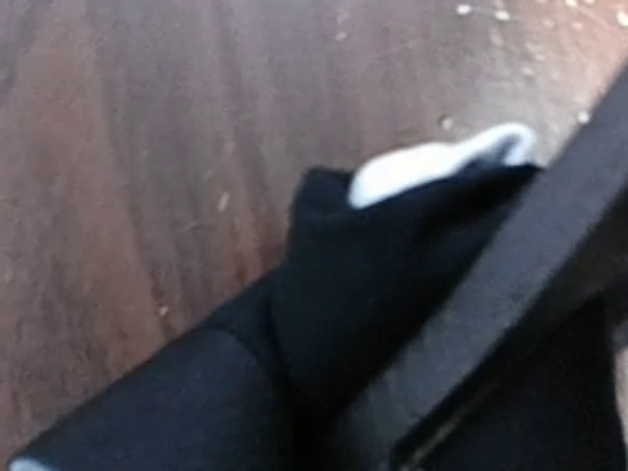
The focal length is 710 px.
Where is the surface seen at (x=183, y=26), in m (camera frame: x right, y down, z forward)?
(-0.023, -0.037, 0.122)

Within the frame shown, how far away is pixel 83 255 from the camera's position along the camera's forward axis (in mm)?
107

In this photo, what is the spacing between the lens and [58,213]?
0.107 meters

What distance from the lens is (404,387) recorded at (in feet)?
0.279

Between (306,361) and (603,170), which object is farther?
(306,361)

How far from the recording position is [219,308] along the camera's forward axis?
10.8cm

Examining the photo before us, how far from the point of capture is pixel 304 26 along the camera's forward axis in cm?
12.9

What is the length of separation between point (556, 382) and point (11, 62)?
9.8 centimetres

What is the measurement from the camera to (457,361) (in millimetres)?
80

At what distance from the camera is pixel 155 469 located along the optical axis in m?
0.082

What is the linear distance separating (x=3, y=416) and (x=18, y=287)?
0.064ft

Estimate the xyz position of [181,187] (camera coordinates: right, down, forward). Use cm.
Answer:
(-2.1, -0.8, 11.5)

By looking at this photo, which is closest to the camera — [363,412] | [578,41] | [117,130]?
[363,412]

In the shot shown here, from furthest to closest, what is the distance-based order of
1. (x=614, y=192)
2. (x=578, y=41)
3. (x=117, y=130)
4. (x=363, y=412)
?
(x=578, y=41), (x=117, y=130), (x=363, y=412), (x=614, y=192)

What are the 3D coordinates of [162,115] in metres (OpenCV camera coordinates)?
(-0.025, -0.020, 0.117)

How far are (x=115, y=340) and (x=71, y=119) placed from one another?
0.037 meters

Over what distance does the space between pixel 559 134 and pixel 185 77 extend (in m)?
0.076

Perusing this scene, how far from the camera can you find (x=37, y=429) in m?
0.098

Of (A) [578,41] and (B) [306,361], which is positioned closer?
(B) [306,361]

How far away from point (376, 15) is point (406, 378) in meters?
0.078

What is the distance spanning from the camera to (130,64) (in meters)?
0.117

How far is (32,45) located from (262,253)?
0.053 m
